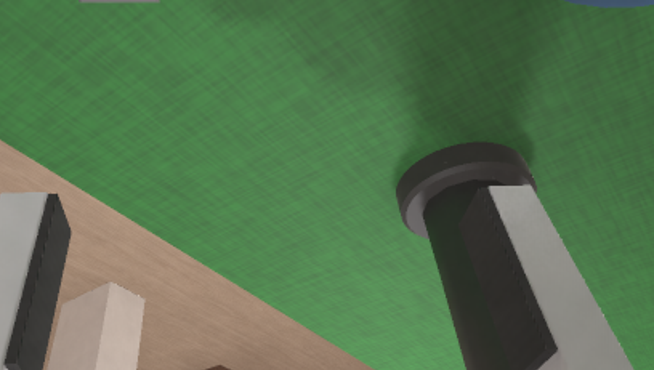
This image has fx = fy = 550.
Work out how far the point at <351, 258> is from the camera's viewpoint. (in cm) Answer in JSON. -> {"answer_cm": 47.5}
Work out how far the point at <375, 329> is from the camera's viewpoint. (in cm) Answer in JSON. -> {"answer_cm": 58.6}
Work out how far the point at <213, 116> is from the camera's viewpoint. (in cm) Answer in JSON. -> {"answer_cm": 32.9}
Work out how far the point at <205, 223> is from the camera's viewpoint. (in cm) Answer in JSON. -> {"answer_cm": 41.5}
Work out how far the point at <566, 24> is from the camera's viewpoint. (in cm) Answer in JSON. -> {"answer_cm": 31.0}
Work out how far the point at <127, 300> is from the camera's viewpoint. (in cm) Answer in JSON. -> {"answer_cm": 195.1}
Work out how far the point at <380, 207> is from the camera's viewpoint. (in cm) Answer in JSON. -> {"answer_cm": 42.2}
